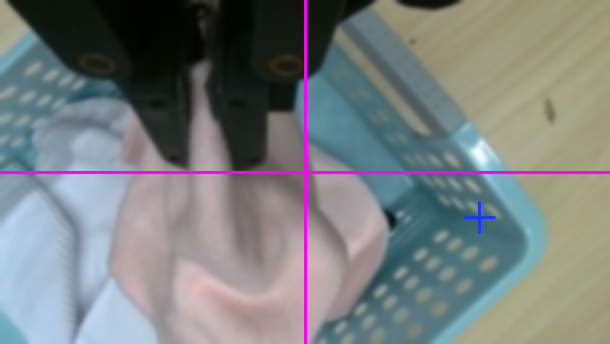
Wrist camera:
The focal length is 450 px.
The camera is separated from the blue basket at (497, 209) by 20.5 cm.
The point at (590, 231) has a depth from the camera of 29.6 cm.
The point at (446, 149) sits 20.4 cm from the camera.
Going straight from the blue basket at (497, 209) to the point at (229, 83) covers 16.2 cm.
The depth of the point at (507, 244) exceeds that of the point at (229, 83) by 13.4 cm.
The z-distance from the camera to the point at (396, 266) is 26.5 cm.
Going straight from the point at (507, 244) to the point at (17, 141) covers 25.0 cm.
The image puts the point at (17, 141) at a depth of 22.4 cm.
